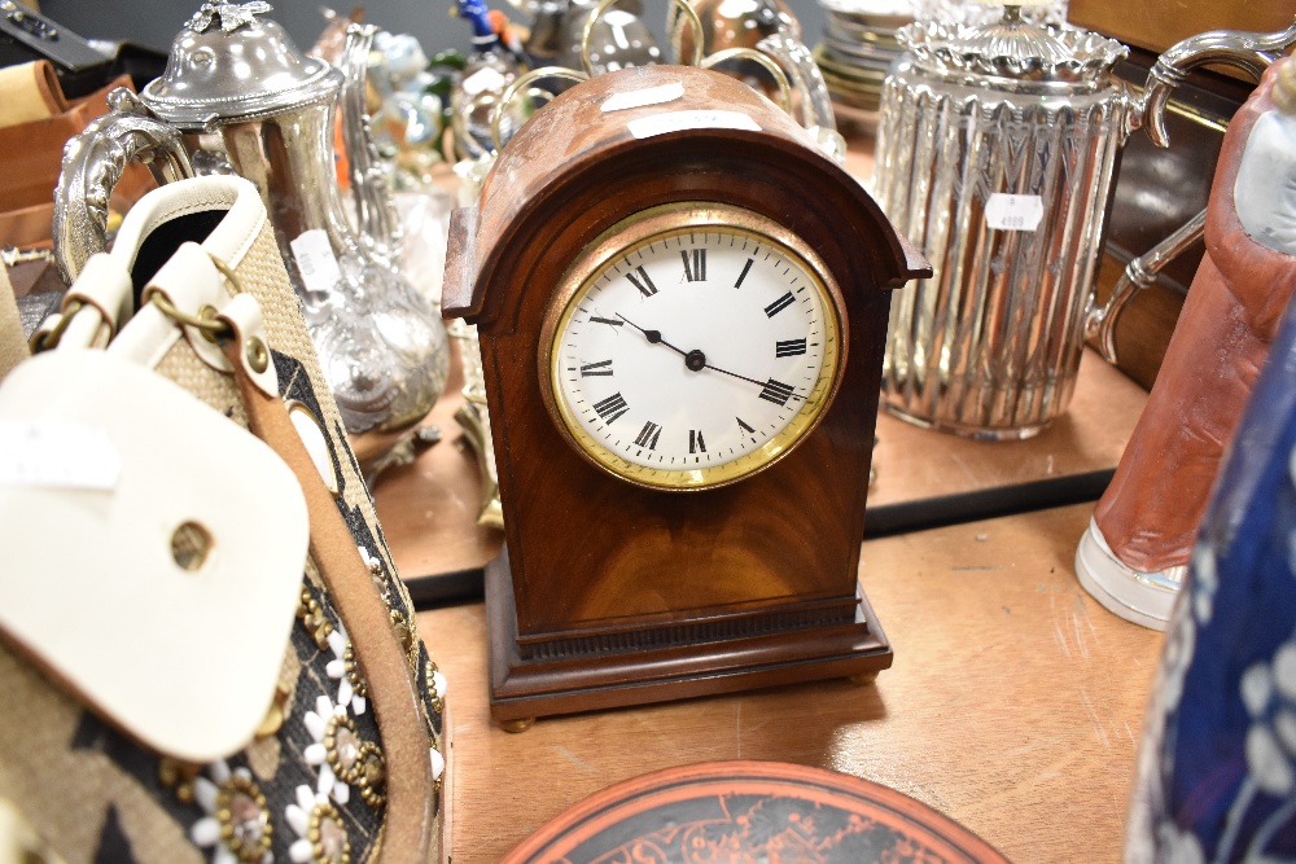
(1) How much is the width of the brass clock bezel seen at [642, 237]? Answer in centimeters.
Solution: about 10.0 centimeters
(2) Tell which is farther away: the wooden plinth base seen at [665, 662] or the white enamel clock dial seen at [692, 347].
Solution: the wooden plinth base
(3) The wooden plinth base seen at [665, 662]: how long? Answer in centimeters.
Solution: about 15.6 centimeters
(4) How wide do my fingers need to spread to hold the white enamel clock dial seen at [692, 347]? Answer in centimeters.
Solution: about 10.1 centimeters
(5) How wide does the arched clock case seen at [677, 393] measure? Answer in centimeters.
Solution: about 13.2 centimeters
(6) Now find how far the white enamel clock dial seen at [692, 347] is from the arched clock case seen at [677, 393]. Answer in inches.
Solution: about 0.7 inches
